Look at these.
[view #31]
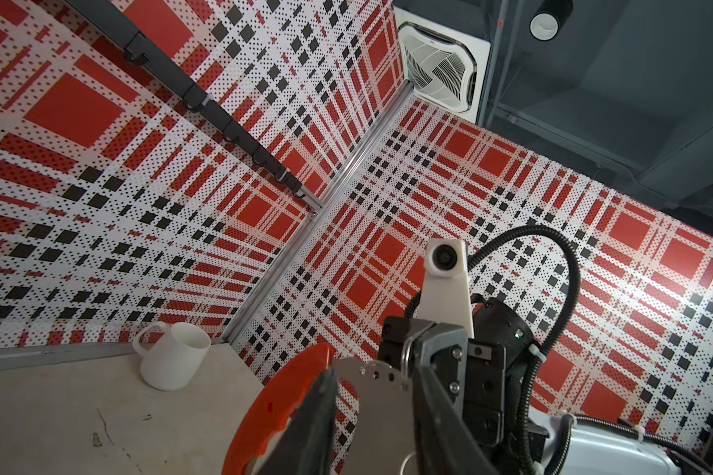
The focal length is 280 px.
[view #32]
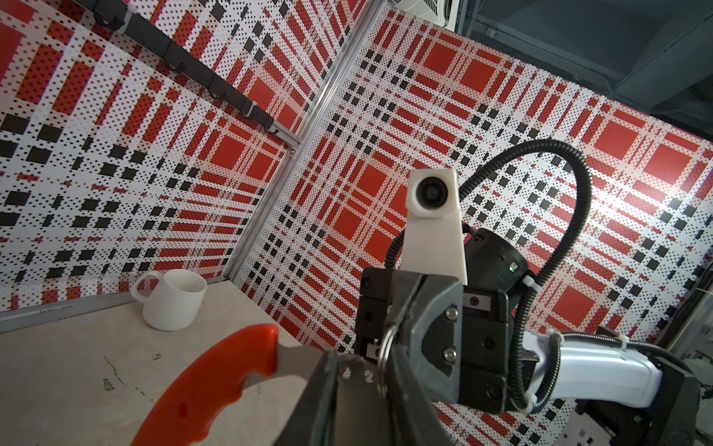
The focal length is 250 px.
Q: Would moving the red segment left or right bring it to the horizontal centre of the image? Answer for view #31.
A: Right
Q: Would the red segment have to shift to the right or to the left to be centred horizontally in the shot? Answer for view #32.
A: Left
